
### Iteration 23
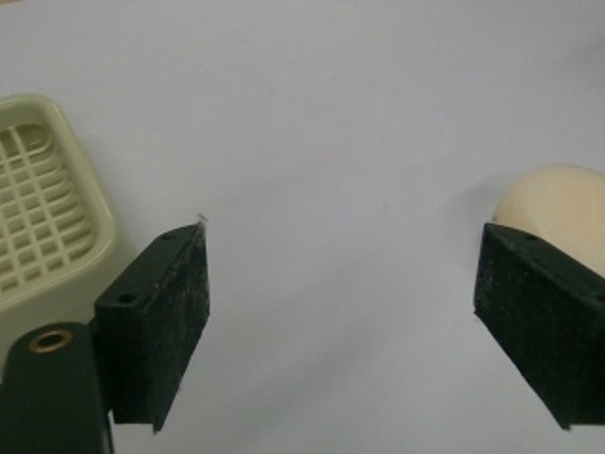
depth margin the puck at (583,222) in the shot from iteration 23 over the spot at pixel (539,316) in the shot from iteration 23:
9.5 centimetres

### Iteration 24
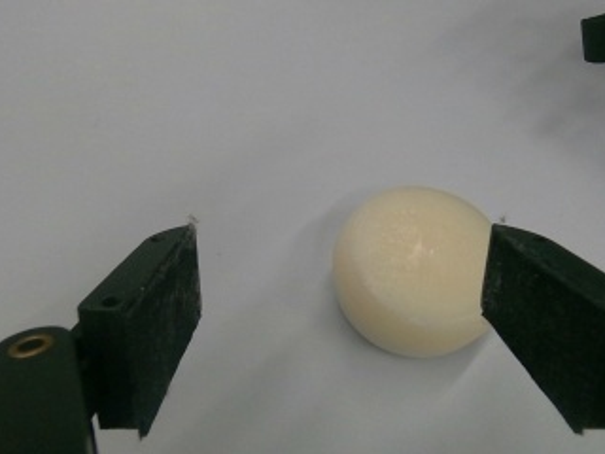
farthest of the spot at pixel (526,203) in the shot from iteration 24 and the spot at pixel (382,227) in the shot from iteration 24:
the spot at pixel (526,203) in the shot from iteration 24
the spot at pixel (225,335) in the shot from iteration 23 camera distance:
17.0 centimetres
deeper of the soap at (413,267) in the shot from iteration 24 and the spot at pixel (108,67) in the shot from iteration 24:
the spot at pixel (108,67) in the shot from iteration 24
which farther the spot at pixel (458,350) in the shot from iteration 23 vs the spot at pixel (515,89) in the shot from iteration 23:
the spot at pixel (515,89) in the shot from iteration 23
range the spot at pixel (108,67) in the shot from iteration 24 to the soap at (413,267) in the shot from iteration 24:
22.7 centimetres
